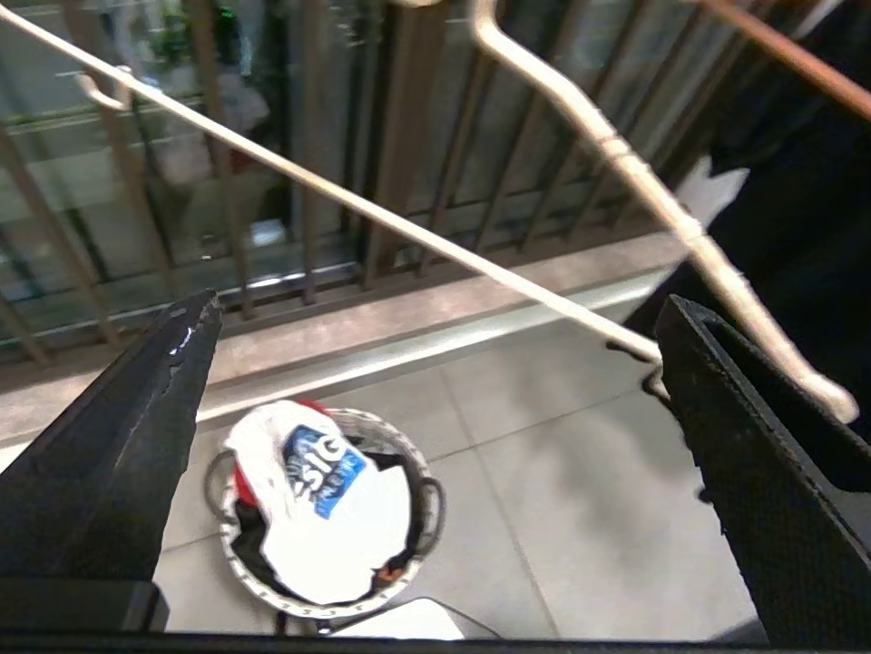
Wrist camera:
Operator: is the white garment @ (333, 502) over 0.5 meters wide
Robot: no
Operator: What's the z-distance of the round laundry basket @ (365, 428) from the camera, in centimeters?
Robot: Approximately 118.8 centimeters.
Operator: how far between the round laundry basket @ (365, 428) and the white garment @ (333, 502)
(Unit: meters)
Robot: Best guess: 0.213 meters.
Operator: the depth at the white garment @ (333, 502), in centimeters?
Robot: The white garment @ (333, 502) sits about 100.5 centimeters away.
